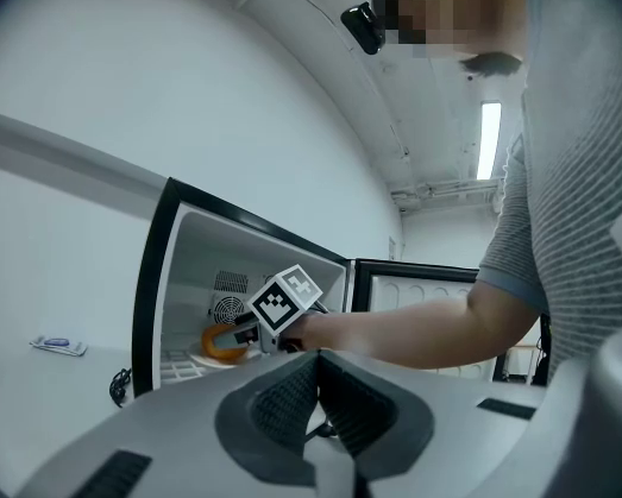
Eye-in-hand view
Input: Distance from camera to the roll at (x=222, y=357): does it exceed 0.1 meters?
1: Yes
2: No
Output: 1
Input: I need to know: is point (x=195, y=329) over 0.2 meters from the camera?
1: Yes
2: No
Output: 1
Input: Tell me which of point (x=306, y=216) and point (x=339, y=171) sits nearer to the lens.
1: point (x=306, y=216)
2: point (x=339, y=171)
Output: 1
Input: Is the separation between point (x=326, y=183) and the camera under 2 meters?
1: No
2: Yes
Output: 2
Input: Ranking point (x=426, y=199) and point (x=450, y=156) by distance from the camera, which comes out farther?
1: point (x=450, y=156)
2: point (x=426, y=199)
Output: 2
Input: From this vantage point, how far off is point (x=294, y=339)?
1: 0.24 meters
2: 0.46 meters
Output: 1
Input: The roll at (x=222, y=357) is how far from point (x=294, y=339)?
1: 0.16 meters
2: 0.10 meters
Output: 1
